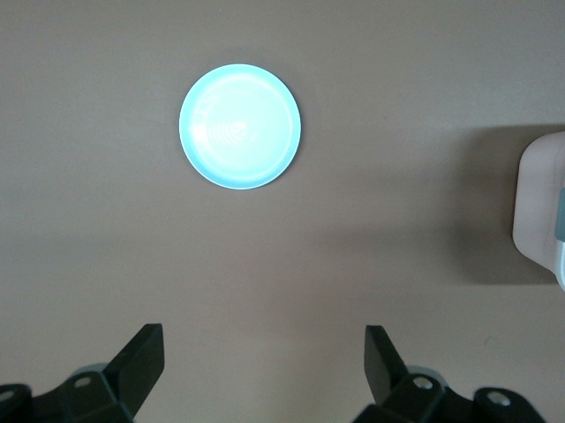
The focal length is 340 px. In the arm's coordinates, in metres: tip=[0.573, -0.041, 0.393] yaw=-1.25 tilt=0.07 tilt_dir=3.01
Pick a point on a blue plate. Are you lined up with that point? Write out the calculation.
Blue plate: at (240, 116)
Going straight down, the gripper lands at: (286, 216)
Offset right in the image ≈ -0.068 m
Offset up in the image ≈ 0.158 m
Image right, in the arm's axes = (cos(yaw), sin(yaw)) = (cos(-1.25), sin(-1.25)) = (0.315, -0.949)
Image up, in the arm's axes = (-sin(yaw), cos(yaw)) = (0.949, 0.315)
Move = offset right · image right + offset up · image up = -0.068 · (0.315, -0.949) + 0.158 · (0.949, 0.315) = (0.129, 0.114) m
New position = tip + move = (0.573, -0.041) + (0.129, 0.114) = (0.702, 0.073) m
Length of the move = √(0.129² + 0.114²) = 0.172 m
Lined up (within 0.02 m)? 0.172 ≥ 0.02, so no
